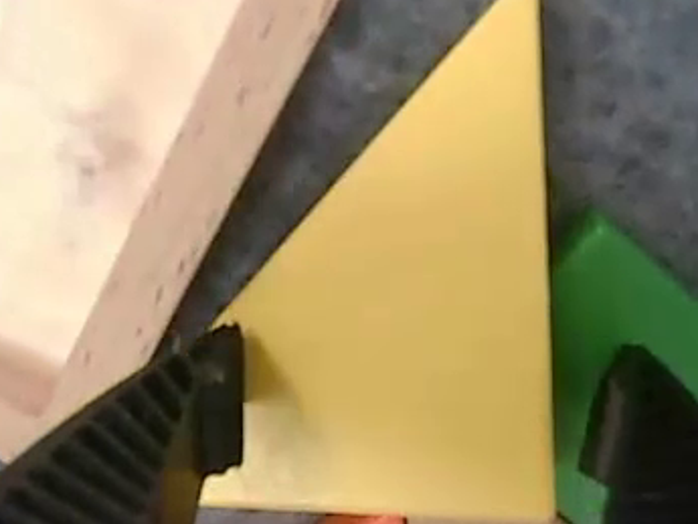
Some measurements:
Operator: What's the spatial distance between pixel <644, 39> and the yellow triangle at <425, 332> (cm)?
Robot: around 12.5 cm
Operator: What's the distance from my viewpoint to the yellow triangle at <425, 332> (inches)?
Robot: around 12.1 in
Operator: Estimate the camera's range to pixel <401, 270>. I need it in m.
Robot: around 0.302 m
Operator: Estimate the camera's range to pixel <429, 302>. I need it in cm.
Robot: around 30.4 cm
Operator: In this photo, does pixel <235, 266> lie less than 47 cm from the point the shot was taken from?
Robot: yep
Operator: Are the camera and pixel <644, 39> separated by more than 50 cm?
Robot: nope
